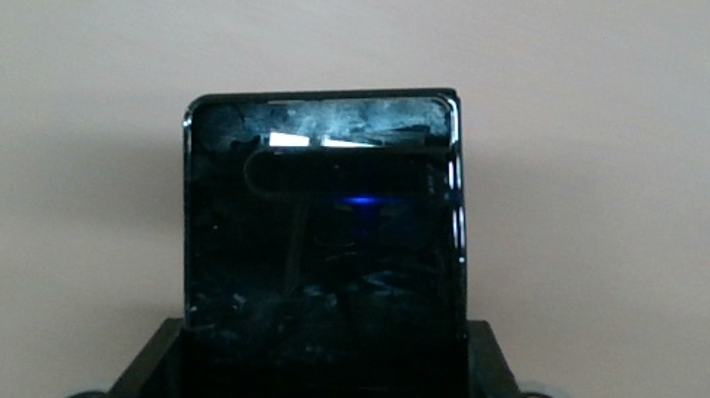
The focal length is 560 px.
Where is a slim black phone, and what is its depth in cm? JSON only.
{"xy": [325, 232], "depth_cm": 13.5}
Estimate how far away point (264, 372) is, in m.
0.133
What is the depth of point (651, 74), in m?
0.222
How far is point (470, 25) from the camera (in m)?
0.212
